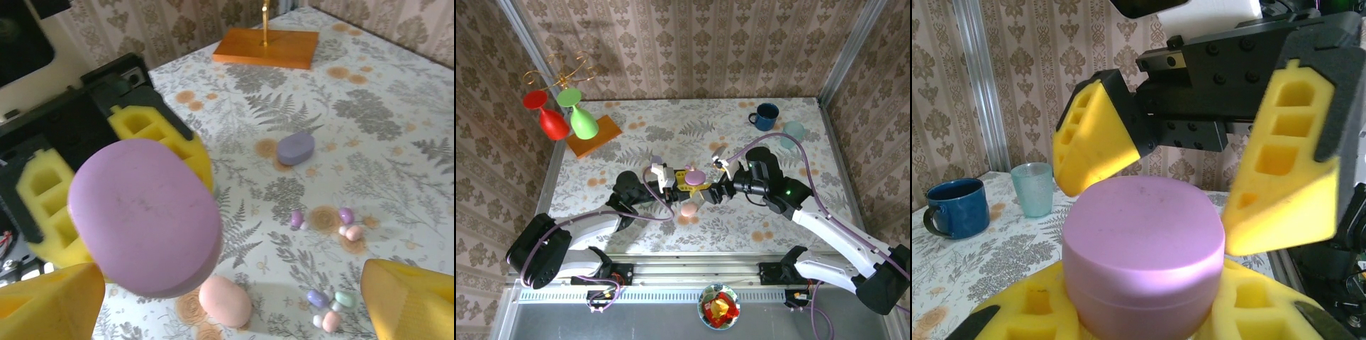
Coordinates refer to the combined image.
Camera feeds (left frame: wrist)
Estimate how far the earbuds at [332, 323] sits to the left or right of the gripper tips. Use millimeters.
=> right by 103
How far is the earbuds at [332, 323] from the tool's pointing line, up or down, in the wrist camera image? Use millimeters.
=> down by 185
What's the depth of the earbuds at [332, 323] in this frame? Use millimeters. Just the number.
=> 276
